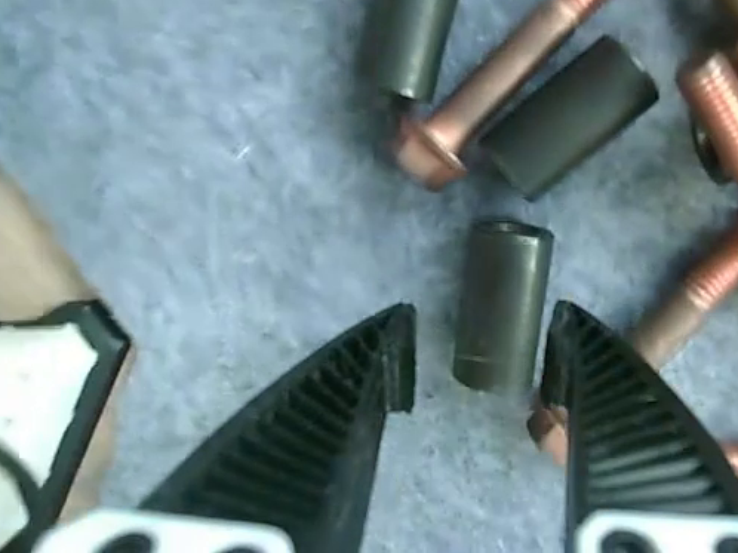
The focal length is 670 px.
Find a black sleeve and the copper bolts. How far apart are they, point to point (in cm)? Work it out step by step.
Black sleeve: at (503, 301), depth ≈ 13.8 cm
Copper bolts: at (537, 43), depth ≈ 13.6 cm
Offset in the image plane ≈ 5.3 cm
Depth offset = 13.8 - 13.6 = 0.2 cm
Distance = √(offset in the image plane² + depth offset²) = √(5.3² + 0.2²) = 5.3 cm
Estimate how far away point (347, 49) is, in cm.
14.7
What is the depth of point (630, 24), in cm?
14.4
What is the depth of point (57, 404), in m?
0.15
